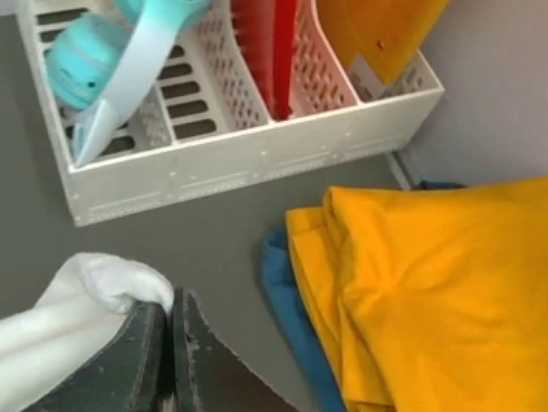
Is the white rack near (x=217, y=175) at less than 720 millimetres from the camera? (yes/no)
Yes
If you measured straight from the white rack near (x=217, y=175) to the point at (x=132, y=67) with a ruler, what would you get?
138 millimetres
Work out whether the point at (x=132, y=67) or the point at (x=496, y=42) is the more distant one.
The point at (x=496, y=42)
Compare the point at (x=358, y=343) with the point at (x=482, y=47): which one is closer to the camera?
The point at (x=358, y=343)
